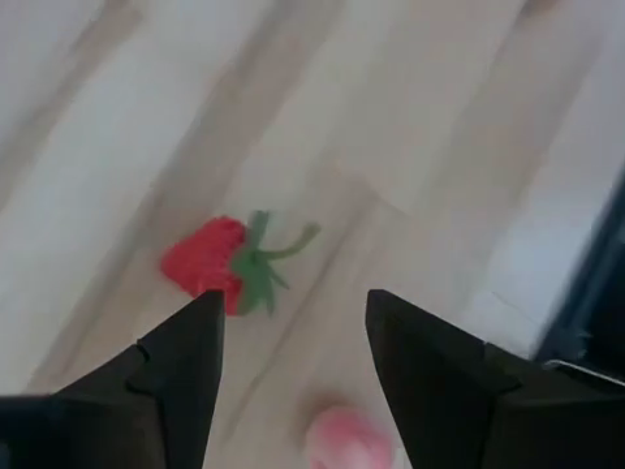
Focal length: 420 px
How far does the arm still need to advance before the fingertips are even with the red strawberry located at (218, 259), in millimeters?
The red strawberry located at (218, 259) is 38 mm ahead.
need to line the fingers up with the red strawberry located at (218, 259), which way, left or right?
Left, that's it.
